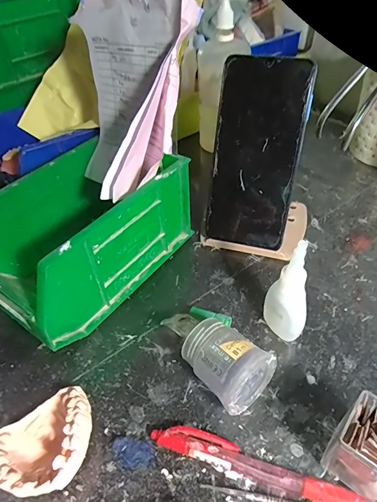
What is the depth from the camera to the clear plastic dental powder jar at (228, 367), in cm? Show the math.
Opposite edges: (193, 327), (260, 395)
Real size across the view ≈ 6.4 cm
Apparent size = √((260 - 193)² + (395 - 327)²) = 95 px
Focal length ≈ 360 px
Depth = focal length · real size / apparent size = 360 · 6.4 / 95 = 24.3 cm
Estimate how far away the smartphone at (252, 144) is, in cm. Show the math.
Opposite edges: (273, 56), (240, 250)
Real size across the view ≈ 17.0 cm
Apparent size = √((273 - 240)² + (250 - 56)²) = 197 px
Depth = focal length · real size / apparent size = 360 · 17.0 / 197 = 31.1 cm
